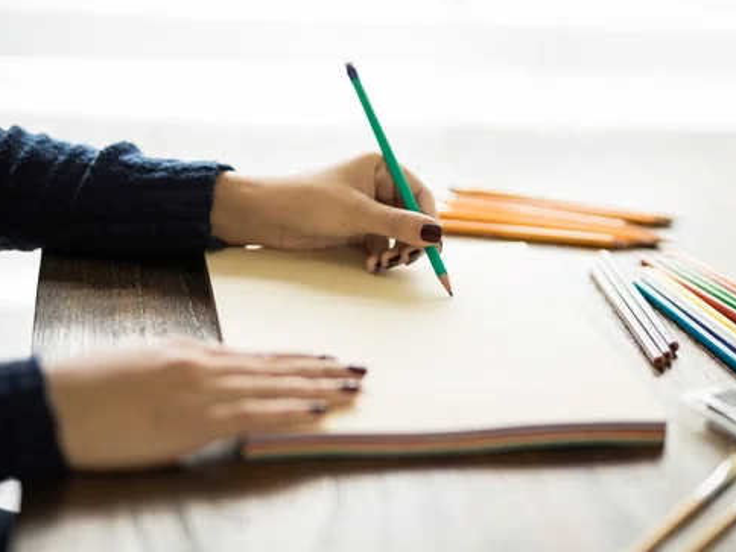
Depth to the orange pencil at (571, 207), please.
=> 50.3 inches
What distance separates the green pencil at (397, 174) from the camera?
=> 45.6 inches
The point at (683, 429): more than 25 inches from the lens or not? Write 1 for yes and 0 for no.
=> 1
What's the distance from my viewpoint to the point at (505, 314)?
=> 42.6 inches
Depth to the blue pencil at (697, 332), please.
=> 43.0 inches
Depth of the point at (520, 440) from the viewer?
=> 37.8 inches
